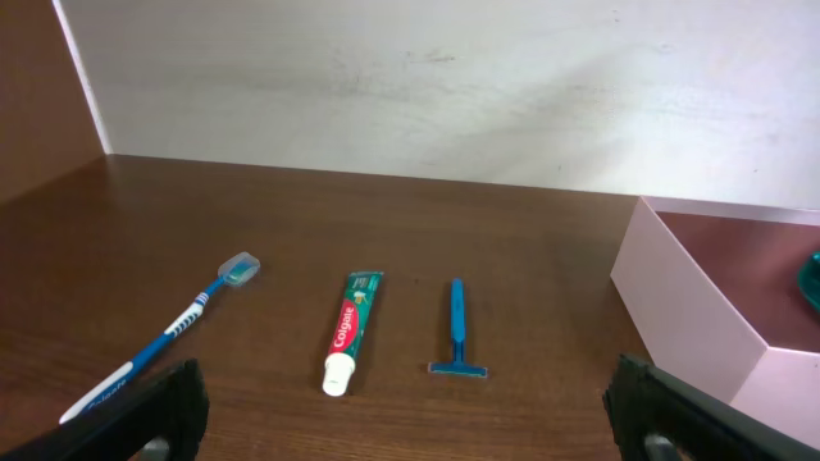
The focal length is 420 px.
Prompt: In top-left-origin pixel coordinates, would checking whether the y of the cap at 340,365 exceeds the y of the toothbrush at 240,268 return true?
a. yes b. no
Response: a

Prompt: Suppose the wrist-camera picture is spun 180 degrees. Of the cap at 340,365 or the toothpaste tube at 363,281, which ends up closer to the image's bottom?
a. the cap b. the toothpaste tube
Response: b

